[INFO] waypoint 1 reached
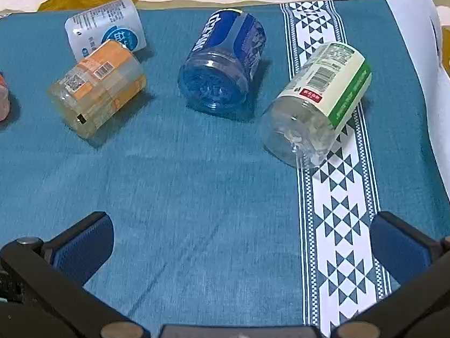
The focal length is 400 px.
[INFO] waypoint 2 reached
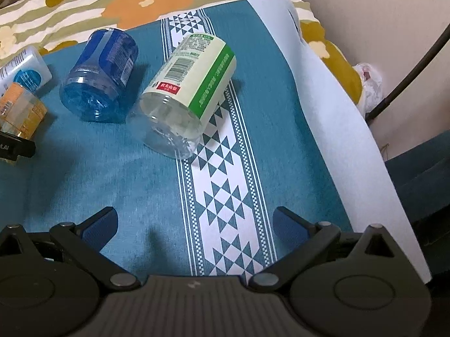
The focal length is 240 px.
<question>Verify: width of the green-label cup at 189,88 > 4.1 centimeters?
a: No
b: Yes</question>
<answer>b: Yes</answer>
